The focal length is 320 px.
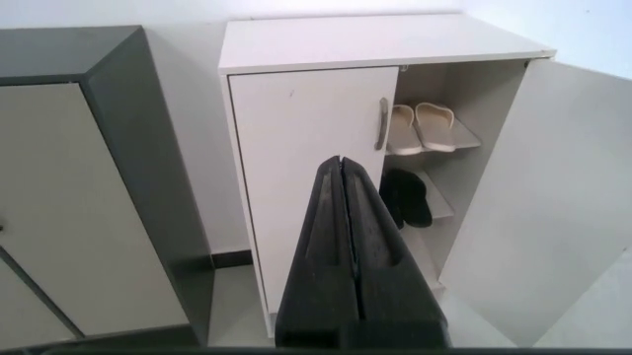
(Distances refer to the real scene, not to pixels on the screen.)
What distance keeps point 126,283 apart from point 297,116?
482 millimetres

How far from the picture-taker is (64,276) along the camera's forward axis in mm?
594

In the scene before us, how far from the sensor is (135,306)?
68.1cm

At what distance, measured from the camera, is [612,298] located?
999 millimetres

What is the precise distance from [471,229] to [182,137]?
68.8 centimetres

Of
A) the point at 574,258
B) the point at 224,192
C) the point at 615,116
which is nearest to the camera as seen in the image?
the point at 615,116

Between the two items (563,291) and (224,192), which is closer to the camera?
(563,291)

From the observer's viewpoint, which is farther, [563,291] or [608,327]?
[608,327]

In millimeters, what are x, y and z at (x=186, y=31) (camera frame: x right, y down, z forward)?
(-248, -288, 618)

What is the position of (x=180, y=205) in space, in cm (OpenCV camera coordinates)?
(-30.8, 5.6, 73.6)

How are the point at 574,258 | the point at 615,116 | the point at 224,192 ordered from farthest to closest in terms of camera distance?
the point at 224,192
the point at 574,258
the point at 615,116

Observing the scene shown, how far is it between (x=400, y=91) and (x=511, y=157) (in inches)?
11.41

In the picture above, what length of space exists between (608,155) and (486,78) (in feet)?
0.80

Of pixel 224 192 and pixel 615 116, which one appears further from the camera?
pixel 224 192

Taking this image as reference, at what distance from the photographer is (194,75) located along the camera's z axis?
2.202 feet

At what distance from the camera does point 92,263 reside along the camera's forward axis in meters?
0.59

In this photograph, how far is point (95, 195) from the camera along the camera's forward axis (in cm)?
49.8

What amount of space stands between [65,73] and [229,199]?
519mm

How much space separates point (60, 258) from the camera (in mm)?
566

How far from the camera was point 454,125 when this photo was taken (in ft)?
2.28

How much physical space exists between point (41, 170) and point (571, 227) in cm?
82.5

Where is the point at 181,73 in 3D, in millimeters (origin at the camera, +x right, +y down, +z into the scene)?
(-277, -222, 664)

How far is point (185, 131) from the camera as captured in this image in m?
0.74
